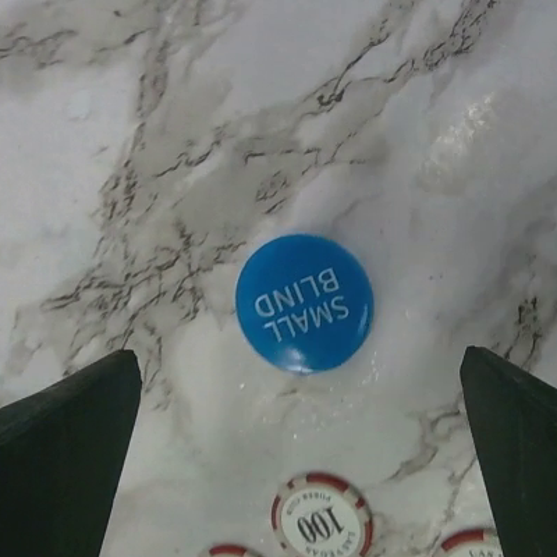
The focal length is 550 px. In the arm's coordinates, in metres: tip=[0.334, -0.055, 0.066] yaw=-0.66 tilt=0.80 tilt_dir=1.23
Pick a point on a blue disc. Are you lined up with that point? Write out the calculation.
Blue disc: at (307, 302)
Going straight down, the gripper lands at: (344, 331)
Error right in the image ~ -0.013 m
Error up in the image ~ 0.010 m
Image right, in the arm's axes = (cos(yaw), sin(yaw)) = (cos(-0.66), sin(-0.66)) = (0.790, -0.613)
Image up, in the arm's axes = (-sin(yaw), cos(yaw)) = (0.613, 0.790)
Move = error right * image right + error up * image up = -0.013 * (0.790, -0.613) + 0.010 * (0.613, 0.790) = (-0.004, 0.016) m
Target = tip + move = (0.334, -0.055) + (-0.004, 0.016) = (0.330, -0.039) m
Length of the move = sqrt((-0.004)**2 + 0.016**2) = 0.016 m
Lined up (within 0.02 m)? 0.016 < 0.02, so yes
